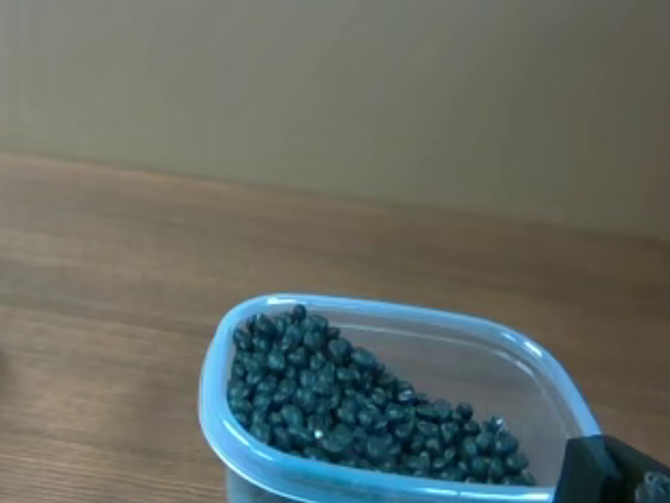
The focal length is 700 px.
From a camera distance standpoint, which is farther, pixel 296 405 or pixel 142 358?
pixel 142 358

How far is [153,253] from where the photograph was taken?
0.492 meters

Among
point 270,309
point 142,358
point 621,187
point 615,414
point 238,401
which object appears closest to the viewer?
point 238,401

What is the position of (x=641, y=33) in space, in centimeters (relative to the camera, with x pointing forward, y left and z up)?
(59.1, -24.6, 17.9)

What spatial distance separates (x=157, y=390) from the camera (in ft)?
1.220

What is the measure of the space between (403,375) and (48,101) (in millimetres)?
409

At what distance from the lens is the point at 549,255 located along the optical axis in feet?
2.009

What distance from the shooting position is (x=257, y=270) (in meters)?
0.500

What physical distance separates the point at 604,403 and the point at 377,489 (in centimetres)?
24.5

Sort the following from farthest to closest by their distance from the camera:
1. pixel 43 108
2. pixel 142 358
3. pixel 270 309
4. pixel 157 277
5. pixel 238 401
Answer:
pixel 43 108
pixel 157 277
pixel 142 358
pixel 270 309
pixel 238 401

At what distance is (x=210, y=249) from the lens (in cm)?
51.4

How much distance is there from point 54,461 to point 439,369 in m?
0.190

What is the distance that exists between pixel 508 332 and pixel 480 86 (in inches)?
12.29

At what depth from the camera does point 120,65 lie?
1.860 feet

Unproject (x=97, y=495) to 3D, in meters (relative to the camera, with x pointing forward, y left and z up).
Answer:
(0.305, 0.107, -0.109)

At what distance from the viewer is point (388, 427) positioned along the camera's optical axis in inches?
12.27

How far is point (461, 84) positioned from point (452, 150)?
6.0 centimetres

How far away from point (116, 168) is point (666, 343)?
0.457m

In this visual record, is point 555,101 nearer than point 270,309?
No

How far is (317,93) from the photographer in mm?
593

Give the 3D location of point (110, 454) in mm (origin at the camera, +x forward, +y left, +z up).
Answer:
(327, 108, -98)

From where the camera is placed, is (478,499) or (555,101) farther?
(555,101)

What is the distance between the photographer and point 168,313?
43.4cm
